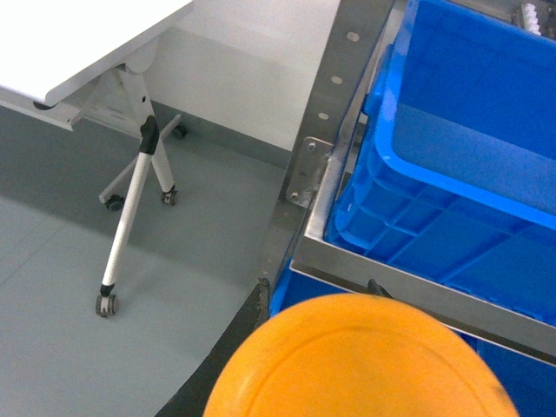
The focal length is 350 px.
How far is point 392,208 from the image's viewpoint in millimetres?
323

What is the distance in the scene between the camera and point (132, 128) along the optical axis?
0.955m

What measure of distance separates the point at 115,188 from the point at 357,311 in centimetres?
128.5

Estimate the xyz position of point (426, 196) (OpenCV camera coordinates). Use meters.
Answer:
(0.121, -0.017, 0.296)

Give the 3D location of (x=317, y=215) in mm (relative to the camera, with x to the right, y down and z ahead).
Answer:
(40, -1, 409)

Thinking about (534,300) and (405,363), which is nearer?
(405,363)

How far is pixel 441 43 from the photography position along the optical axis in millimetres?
474

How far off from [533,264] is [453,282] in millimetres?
85

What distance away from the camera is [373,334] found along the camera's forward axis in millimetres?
76

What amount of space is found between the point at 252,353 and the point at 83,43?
0.721 meters

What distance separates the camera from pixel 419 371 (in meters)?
0.070

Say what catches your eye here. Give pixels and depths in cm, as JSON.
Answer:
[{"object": "yellow domed button cap", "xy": [365, 358], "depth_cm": 7.1}]

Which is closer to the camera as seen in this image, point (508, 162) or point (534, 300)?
point (534, 300)

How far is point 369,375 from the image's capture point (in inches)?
2.67

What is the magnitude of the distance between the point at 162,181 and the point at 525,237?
1.087 m

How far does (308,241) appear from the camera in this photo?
0.397 m

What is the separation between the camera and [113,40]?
63.7 centimetres
